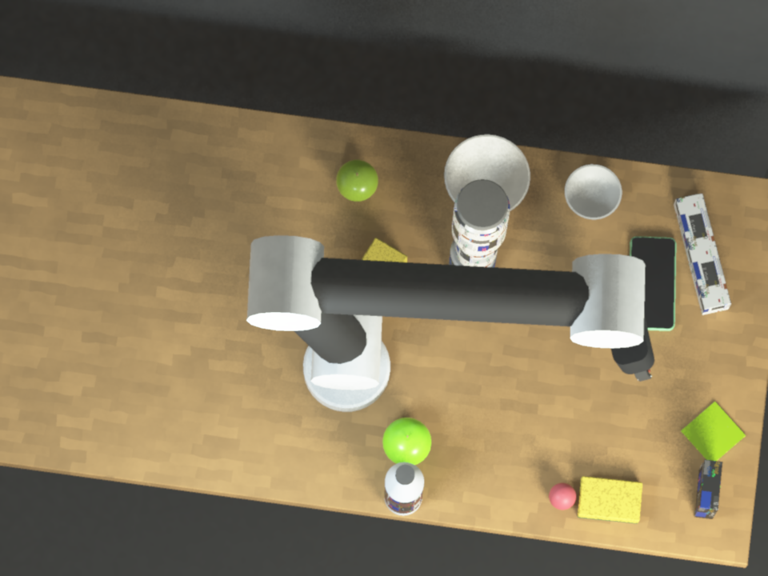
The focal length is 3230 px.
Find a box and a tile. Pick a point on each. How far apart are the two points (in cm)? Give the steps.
Box: at (702, 254), depth ≈ 519.1 cm
Tile: at (713, 433), depth ≈ 515.3 cm
Difference in the image plane ≈ 28.7 cm
Depth difference = 519.1 - 515.3 = 3.8 cm
Total distance = √(difference in the image plane² + depth difference²) = √(28.7² + 3.8²) = 29.0 cm
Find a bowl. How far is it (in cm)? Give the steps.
Pixel: (488, 166)
Edge pixels: (446, 164), (530, 177)
Size in pixels = √((530 - 446)² + (177 - 164)²) = 85 px
True size ≈ 13.7 cm
Distance = focal length · true size / size in pixels = 3230 · 13.7 / 85 = 520.6 cm
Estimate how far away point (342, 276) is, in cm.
462.1
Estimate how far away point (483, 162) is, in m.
5.260
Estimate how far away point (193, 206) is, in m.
5.241
